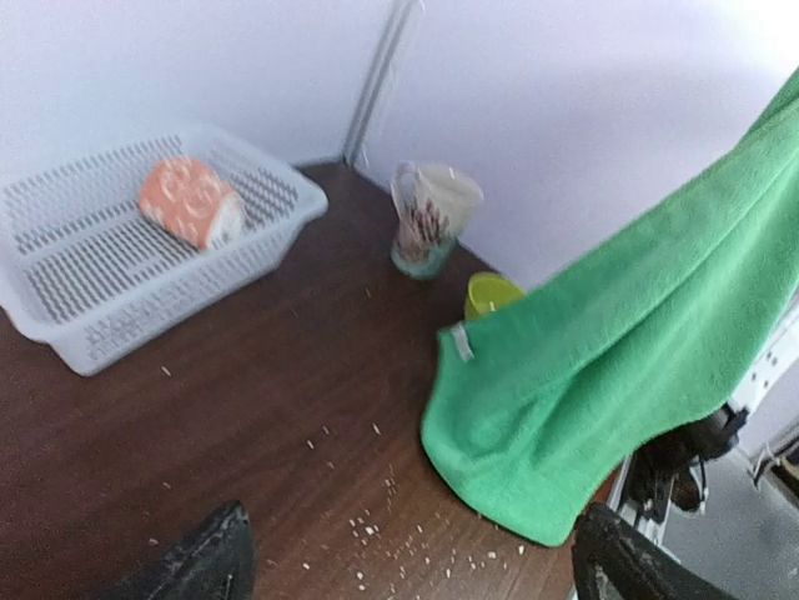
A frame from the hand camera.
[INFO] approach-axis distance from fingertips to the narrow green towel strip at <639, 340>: 183 millimetres.
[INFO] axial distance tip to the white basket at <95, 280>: 284 millimetres.
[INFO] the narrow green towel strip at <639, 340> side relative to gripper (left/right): Right.
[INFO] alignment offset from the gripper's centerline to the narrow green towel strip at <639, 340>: Right by 166 millimetres; down by 46 millimetres.
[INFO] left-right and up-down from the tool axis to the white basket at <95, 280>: Left by 346 millimetres; down by 33 millimetres.
